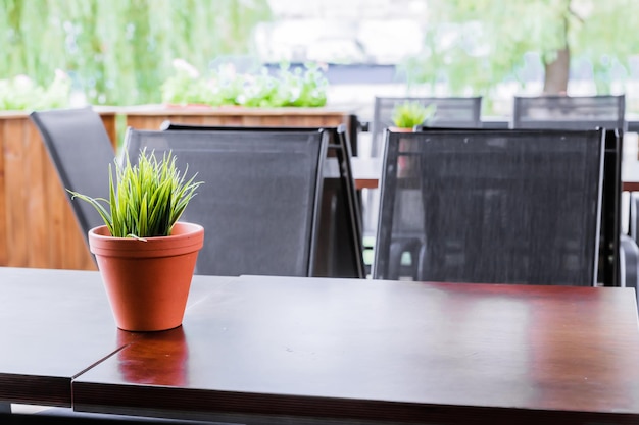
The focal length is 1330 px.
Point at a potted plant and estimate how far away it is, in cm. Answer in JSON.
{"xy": [146, 242], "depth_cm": 182.8}
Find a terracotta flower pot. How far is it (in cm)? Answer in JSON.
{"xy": [147, 275], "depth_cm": 183.5}
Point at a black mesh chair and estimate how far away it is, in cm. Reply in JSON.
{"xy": [492, 206], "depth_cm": 249.1}
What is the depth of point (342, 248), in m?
2.84
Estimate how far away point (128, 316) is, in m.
1.84
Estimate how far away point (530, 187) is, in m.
2.50
